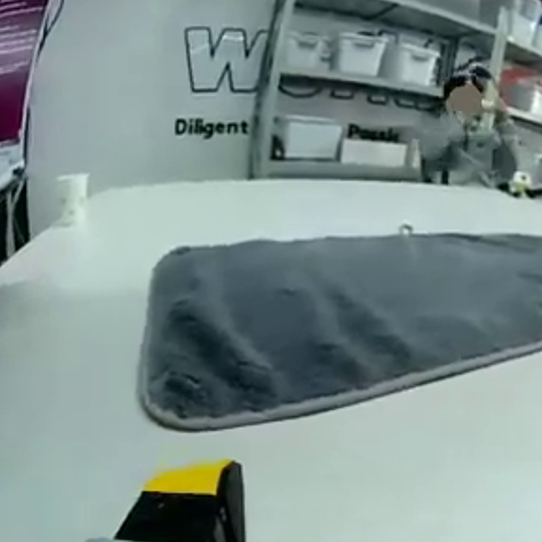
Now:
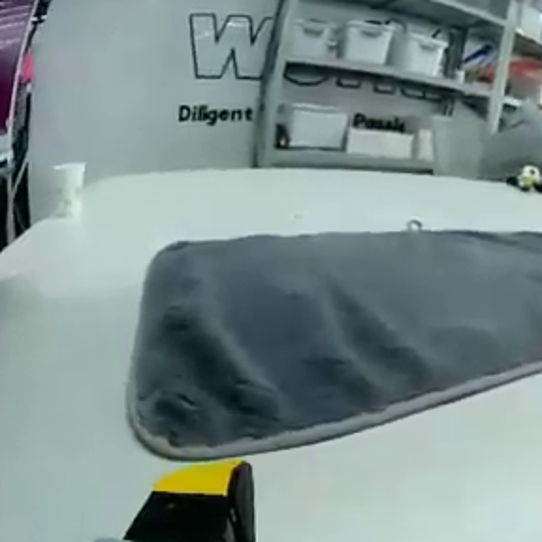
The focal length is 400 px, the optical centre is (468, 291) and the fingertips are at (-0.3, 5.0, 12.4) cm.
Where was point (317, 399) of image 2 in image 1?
[310, 378]
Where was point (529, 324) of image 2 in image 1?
[513, 315]
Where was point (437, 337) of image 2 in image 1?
[422, 327]
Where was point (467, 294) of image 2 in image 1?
[455, 290]
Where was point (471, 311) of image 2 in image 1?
[458, 305]
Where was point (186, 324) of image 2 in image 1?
[192, 316]
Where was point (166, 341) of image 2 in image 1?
[174, 331]
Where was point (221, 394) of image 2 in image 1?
[224, 374]
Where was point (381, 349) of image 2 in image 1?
[370, 336]
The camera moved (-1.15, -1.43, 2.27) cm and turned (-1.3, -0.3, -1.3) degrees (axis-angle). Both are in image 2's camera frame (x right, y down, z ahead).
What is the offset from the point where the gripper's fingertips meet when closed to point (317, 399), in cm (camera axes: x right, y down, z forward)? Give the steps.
In image 1: (310, 378)
Lens distortion: too large to triangulate
Estimated depth: about 20.2 cm
Right of the camera: about -8.3 cm
Down from the camera: about 5.9 cm
Offset = (right, down, depth) - fingertips = (-8.3, 5.9, 20.2) - (-0.3, 5.0, 12.4) = (-8.0, 0.9, 7.8) cm
Would closing now pinch that exact spot? no
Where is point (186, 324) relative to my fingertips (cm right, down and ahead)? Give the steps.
In image 1: (192, 316)
Lens distortion: too large to triangulate
Estimated depth: about 22.5 cm
Right of the camera: about -19.5 cm
Down from the camera: about 2.3 cm
Offset = (right, down, depth) - fingertips = (-19.5, 2.3, 22.5) - (-0.3, 5.0, 12.4) = (-19.2, -2.7, 10.1) cm
Would closing now pinch that exact spot? no
